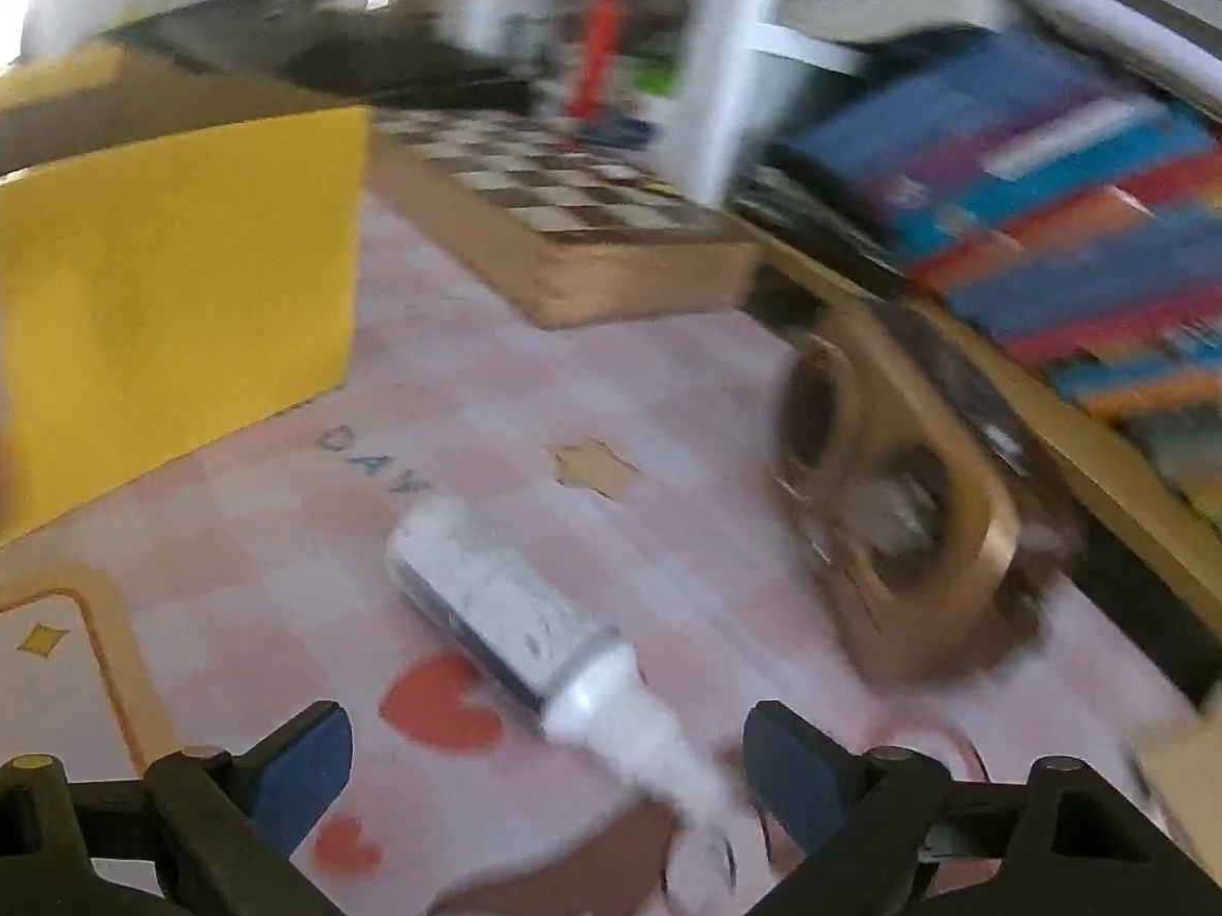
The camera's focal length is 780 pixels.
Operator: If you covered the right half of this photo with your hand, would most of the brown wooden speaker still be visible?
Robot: no
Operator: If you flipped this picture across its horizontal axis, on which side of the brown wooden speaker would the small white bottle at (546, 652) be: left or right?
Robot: left
